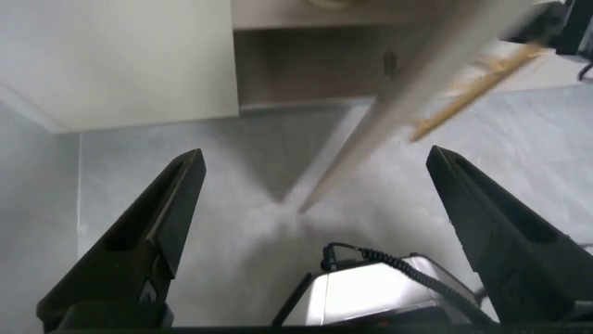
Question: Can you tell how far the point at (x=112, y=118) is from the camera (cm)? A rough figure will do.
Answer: Maybe 68 cm.

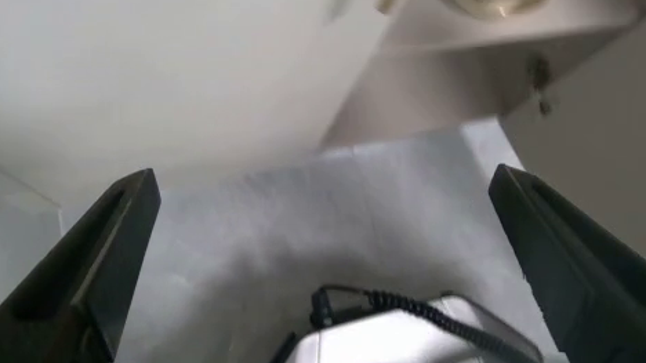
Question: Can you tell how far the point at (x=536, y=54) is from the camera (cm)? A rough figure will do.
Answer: Maybe 76 cm.

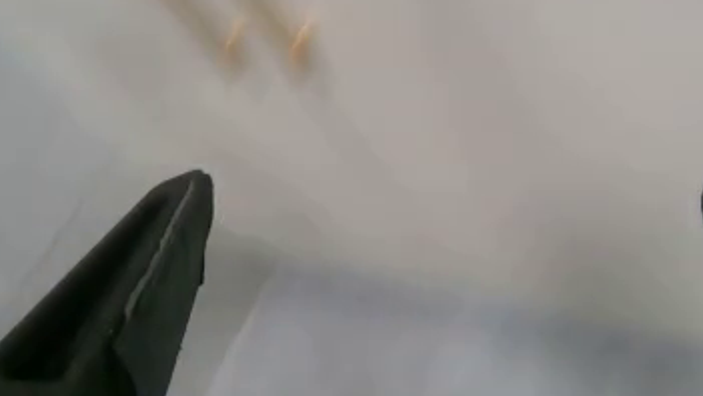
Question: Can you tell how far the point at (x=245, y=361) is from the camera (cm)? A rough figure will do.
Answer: Maybe 118 cm.

